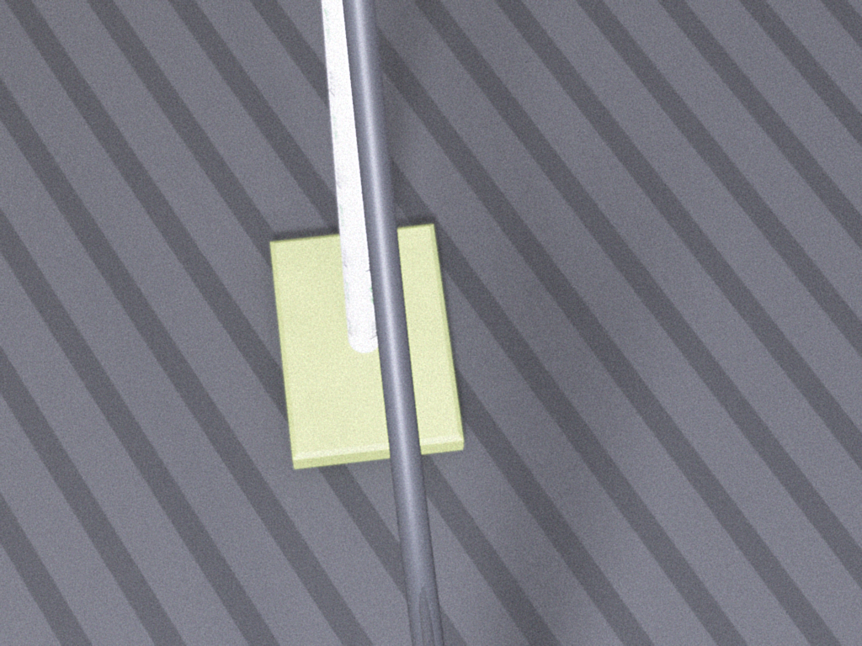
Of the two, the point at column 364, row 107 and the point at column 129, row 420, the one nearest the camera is the point at column 364, row 107.
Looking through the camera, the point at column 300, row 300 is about 897 mm away.
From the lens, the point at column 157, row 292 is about 915 mm away.
